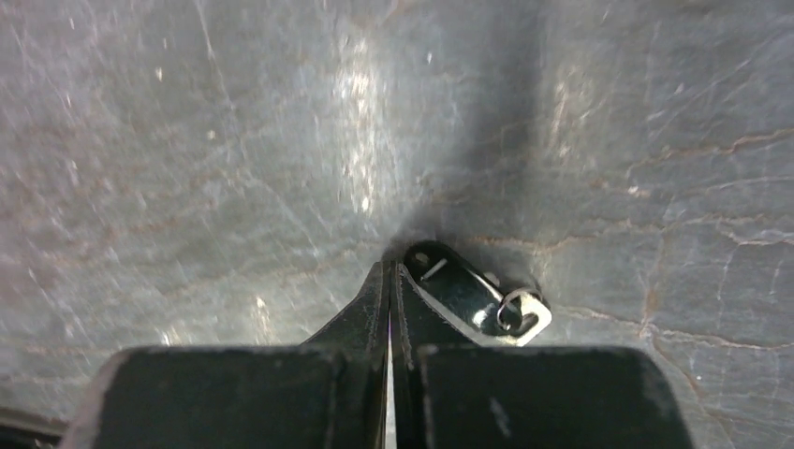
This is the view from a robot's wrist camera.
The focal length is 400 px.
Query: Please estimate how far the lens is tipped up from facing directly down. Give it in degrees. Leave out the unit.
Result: 29
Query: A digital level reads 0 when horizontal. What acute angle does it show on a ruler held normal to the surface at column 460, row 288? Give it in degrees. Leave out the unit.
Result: 81
